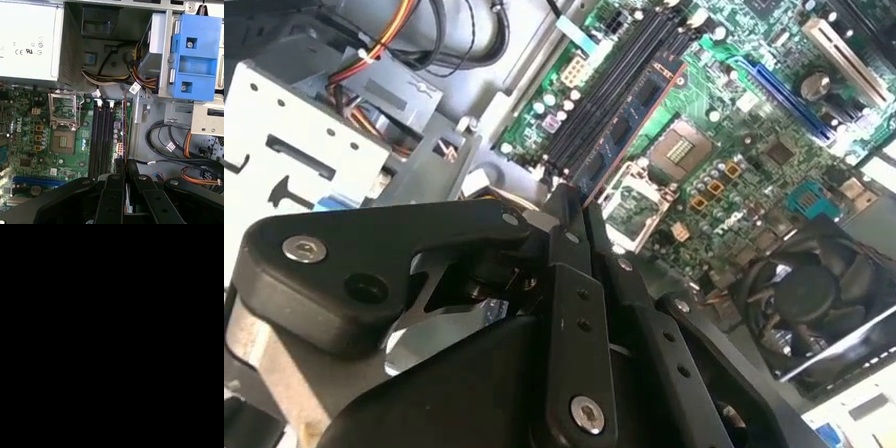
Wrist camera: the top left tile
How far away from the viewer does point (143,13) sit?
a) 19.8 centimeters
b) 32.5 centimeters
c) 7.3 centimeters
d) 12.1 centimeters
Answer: a
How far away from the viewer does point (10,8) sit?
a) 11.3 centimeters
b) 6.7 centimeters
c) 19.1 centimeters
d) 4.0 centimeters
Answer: c
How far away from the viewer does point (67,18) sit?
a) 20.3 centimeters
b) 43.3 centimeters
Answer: a
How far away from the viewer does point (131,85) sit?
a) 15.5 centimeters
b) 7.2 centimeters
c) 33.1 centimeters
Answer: c
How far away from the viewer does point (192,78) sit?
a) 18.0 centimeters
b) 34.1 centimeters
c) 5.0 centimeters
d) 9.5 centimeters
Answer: a
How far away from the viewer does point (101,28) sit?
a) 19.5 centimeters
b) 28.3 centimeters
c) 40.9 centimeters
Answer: a
